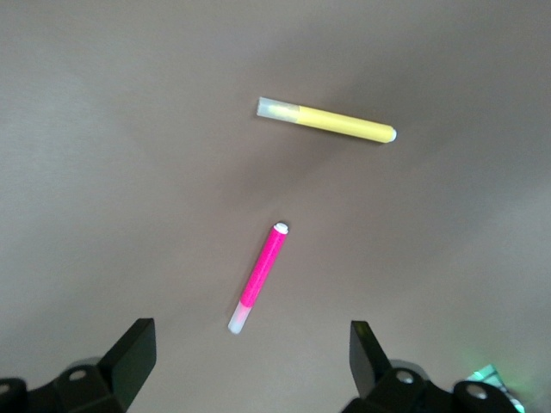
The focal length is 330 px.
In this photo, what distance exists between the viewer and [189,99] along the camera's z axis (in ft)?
0.917

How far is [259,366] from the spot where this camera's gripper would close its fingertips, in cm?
27.4

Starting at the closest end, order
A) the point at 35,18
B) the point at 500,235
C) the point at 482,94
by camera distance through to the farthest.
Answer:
the point at 35,18
the point at 482,94
the point at 500,235

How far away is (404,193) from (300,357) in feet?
0.767

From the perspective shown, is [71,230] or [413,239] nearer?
[71,230]

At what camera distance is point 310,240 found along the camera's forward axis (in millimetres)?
350

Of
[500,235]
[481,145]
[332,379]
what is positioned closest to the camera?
[481,145]

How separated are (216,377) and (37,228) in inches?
10.01

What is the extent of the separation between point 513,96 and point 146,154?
1.178 feet

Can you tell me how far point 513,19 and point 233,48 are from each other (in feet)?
0.843

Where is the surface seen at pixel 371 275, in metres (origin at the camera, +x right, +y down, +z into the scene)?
(0.108, 0.078, 0.383)

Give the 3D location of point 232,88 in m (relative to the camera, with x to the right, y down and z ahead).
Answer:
(-0.038, -0.102, 0.282)

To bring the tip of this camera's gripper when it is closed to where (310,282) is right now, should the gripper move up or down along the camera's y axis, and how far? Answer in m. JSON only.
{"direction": "down", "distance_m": 0.023}

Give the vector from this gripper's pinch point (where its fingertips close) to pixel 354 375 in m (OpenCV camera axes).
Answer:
(0.043, 0.011, -0.025)

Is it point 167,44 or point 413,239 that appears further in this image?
point 413,239

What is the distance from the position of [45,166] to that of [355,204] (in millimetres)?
286

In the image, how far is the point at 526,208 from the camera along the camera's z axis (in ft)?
1.268

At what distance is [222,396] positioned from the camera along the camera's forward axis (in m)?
0.410

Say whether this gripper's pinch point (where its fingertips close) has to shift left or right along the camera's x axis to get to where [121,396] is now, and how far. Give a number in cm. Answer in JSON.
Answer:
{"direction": "left", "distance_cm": 4.5}

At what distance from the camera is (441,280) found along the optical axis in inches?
15.89

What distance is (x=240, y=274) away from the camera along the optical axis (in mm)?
351

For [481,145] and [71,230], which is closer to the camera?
[71,230]

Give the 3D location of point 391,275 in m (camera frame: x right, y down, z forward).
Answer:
(0.133, 0.079, 0.388)

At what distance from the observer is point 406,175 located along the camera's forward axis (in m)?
0.342

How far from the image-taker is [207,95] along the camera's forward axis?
0.281m

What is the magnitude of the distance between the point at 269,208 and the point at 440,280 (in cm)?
23.7

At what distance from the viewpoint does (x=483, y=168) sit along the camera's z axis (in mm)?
355
